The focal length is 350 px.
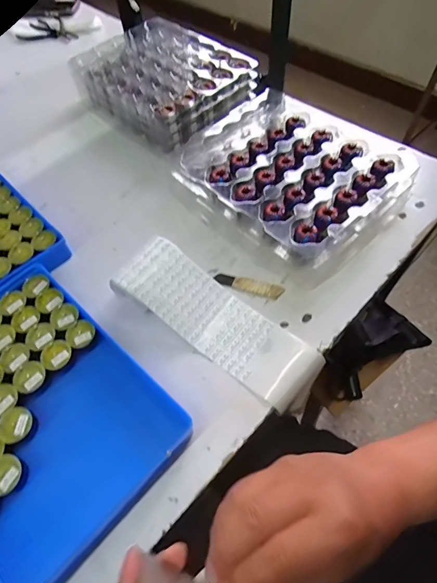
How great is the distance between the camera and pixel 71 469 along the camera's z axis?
14.88 inches

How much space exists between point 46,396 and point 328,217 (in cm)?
41.3

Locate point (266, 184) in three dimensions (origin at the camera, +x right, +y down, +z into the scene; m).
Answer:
(0.071, -0.158, 0.515)

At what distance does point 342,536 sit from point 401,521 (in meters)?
0.06

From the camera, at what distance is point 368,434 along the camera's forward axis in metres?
1.06

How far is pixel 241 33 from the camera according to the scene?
2.37 metres

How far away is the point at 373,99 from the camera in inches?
73.61

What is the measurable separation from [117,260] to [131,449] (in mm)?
271

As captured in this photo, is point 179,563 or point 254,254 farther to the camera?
point 254,254

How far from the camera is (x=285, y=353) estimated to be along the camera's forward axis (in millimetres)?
425

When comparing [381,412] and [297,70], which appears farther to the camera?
[297,70]

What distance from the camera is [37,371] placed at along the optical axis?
0.41m

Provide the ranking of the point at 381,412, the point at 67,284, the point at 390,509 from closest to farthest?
the point at 390,509, the point at 67,284, the point at 381,412

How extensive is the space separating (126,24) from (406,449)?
1.03m

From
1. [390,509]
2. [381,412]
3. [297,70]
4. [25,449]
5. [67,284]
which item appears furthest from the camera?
[297,70]

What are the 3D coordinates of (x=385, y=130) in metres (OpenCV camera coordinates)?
(0.935, -0.903, 1.960)

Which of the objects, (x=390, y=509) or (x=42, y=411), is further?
(x=42, y=411)

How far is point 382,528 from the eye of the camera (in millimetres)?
232

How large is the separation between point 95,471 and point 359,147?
0.56 meters

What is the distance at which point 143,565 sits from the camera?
0.830 ft

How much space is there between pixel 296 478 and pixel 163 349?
25.4 centimetres

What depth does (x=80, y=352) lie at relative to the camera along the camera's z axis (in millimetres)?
430

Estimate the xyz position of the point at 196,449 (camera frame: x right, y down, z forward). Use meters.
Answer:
(-0.024, 0.172, 0.381)
